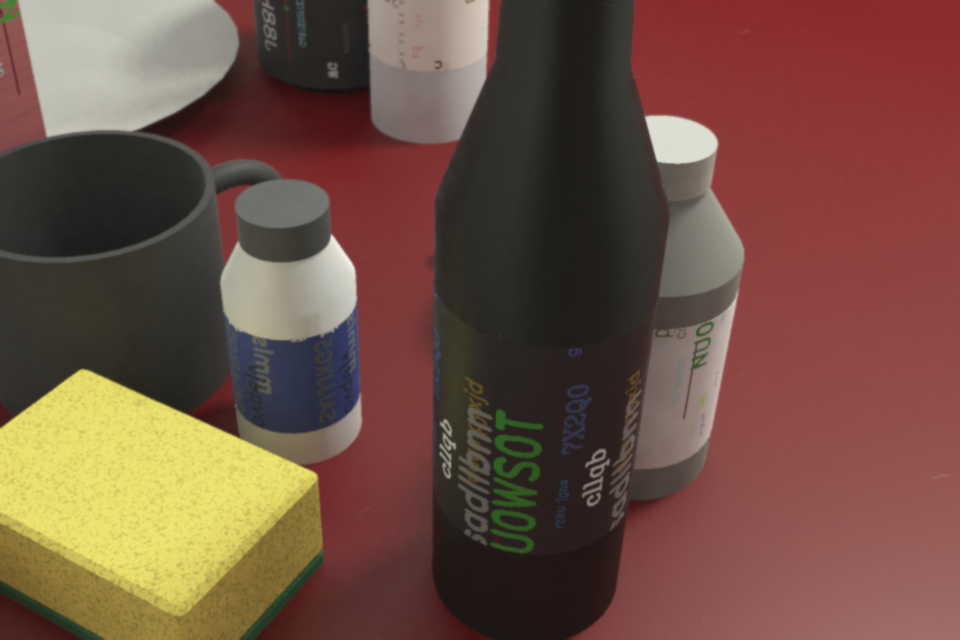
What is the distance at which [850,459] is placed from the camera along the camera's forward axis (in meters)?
0.43

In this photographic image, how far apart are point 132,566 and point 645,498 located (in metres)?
0.17

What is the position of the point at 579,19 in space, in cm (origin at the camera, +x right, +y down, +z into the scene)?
(2.2, -6.5, 26.1)

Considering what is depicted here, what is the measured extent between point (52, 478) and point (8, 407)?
94 millimetres

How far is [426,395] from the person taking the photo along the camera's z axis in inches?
18.00

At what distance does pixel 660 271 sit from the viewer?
30.6 centimetres

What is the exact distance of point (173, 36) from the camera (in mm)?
686

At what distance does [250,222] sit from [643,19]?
17.42 inches

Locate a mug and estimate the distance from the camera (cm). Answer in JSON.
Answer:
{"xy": [122, 295], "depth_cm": 40.1}

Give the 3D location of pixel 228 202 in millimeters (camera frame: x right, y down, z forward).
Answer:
(-118, -55, 564)

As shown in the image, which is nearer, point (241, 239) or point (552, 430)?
point (552, 430)

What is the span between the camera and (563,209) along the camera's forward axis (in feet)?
0.91

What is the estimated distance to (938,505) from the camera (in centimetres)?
41.8

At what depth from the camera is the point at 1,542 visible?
0.35m

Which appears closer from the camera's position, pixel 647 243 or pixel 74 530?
pixel 647 243

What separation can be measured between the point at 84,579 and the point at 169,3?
1.515 ft

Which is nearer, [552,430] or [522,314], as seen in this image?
[522,314]

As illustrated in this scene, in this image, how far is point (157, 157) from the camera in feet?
1.50
